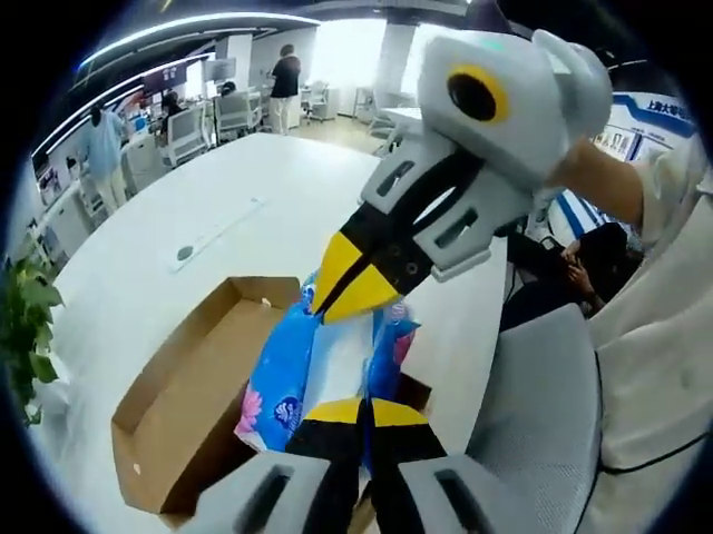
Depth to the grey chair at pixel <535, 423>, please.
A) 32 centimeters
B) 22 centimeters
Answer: B) 22 centimeters
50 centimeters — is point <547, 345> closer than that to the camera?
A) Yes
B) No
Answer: A) Yes
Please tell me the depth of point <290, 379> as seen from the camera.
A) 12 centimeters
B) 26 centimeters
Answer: A) 12 centimeters
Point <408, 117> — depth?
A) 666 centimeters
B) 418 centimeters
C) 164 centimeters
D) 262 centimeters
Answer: C) 164 centimeters
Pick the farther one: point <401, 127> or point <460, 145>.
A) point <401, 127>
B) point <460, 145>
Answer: A) point <401, 127>
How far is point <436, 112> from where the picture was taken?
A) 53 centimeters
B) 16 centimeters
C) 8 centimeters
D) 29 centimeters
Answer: C) 8 centimeters
